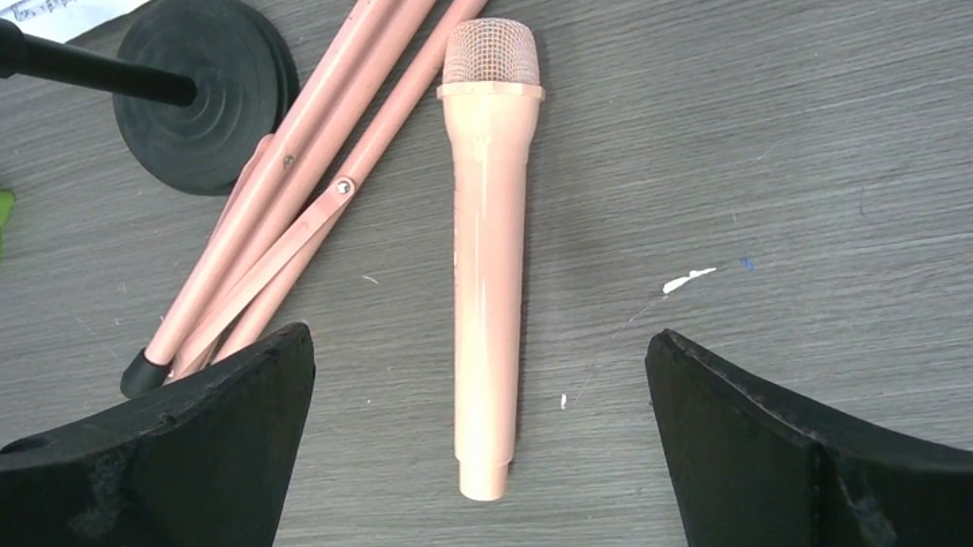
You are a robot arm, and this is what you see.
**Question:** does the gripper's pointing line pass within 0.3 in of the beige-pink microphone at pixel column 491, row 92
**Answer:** no

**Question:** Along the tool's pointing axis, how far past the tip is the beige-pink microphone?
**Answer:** approximately 5.4 in

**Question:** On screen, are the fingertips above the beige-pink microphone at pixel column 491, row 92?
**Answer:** no

